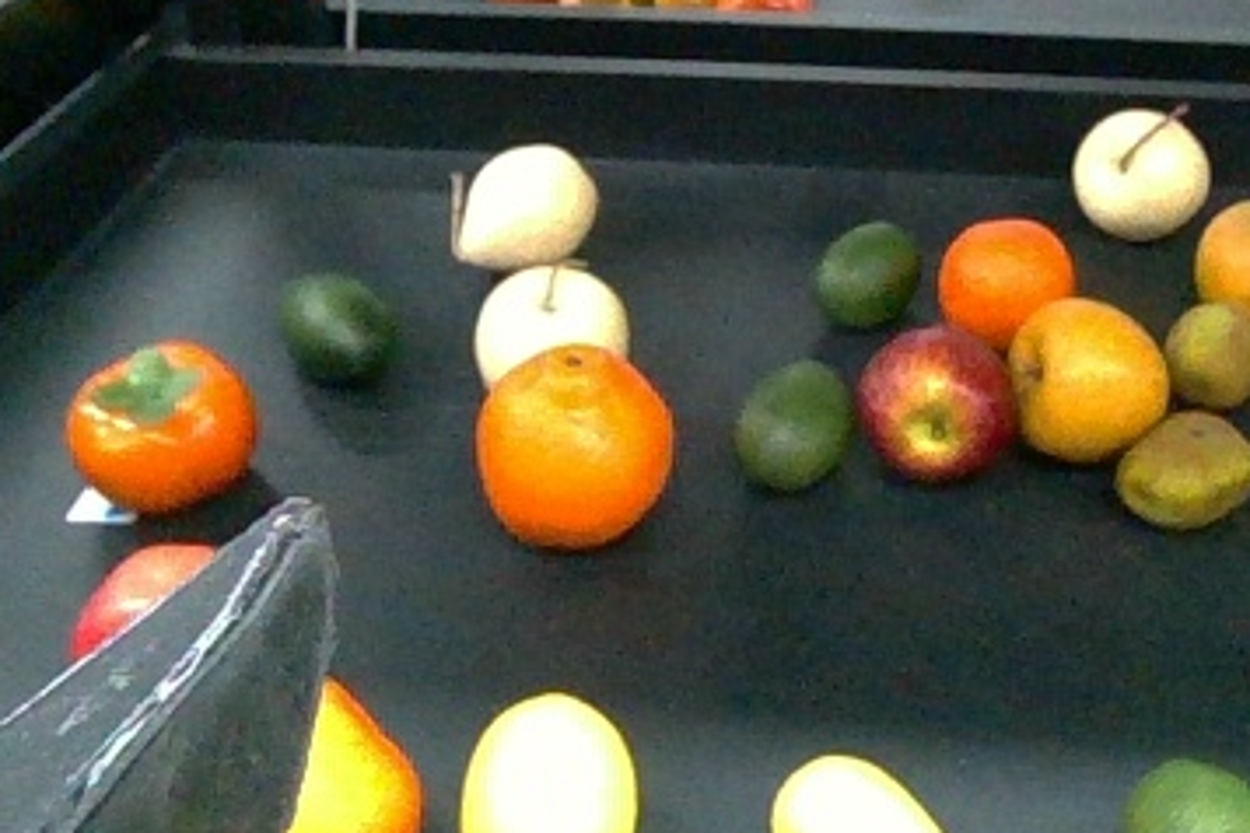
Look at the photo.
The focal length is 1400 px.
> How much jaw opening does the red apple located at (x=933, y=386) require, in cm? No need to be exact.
about 8 cm
